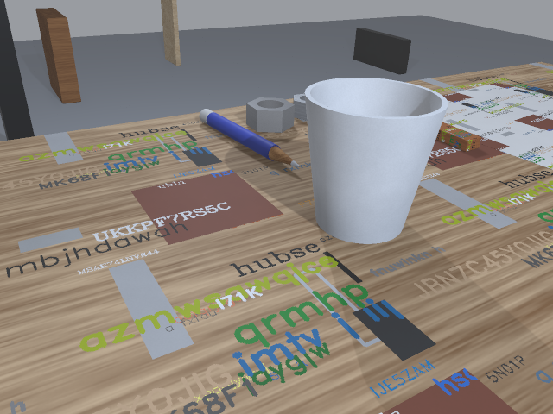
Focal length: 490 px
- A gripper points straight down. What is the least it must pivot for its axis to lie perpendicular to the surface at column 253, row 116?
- roughly 90°
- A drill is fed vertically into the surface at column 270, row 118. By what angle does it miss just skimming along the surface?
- roughly 0°
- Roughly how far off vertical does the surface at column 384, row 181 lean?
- roughly 8°
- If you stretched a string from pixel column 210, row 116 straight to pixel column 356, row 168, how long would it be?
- roughly 22 centimetres
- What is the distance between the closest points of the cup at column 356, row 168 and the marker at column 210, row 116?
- roughly 4 centimetres
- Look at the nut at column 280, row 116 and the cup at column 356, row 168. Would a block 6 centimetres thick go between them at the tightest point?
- yes
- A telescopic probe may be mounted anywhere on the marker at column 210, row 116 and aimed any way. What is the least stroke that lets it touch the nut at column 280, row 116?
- roughly 2 centimetres
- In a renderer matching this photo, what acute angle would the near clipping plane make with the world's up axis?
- roughly 29°
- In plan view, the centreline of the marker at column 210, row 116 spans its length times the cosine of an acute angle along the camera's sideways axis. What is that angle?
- roughly 53°
